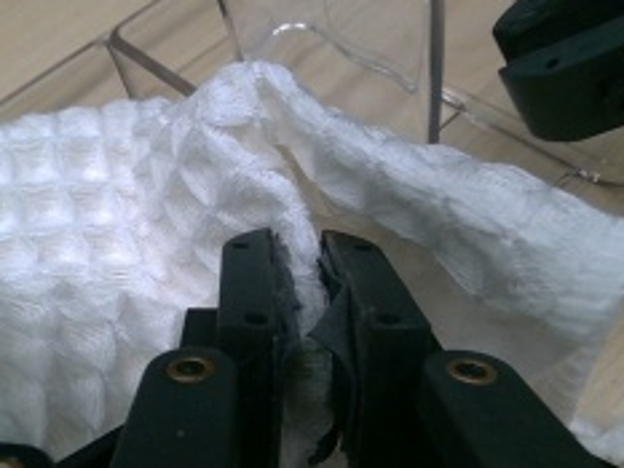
point (459, 375) depth estimate (centimeters) = 7
point (164, 386) range from camera (centimeters) = 6
camera-to-point (443, 84) distance (centimeters) = 22
farther one between point (263, 292) and point (373, 46) = point (373, 46)
depth reading for point (295, 434) (centimeters) = 9
point (614, 164) camera distance (centimeters) = 19
point (164, 386) to point (614, 164) dist (centimeters) = 17
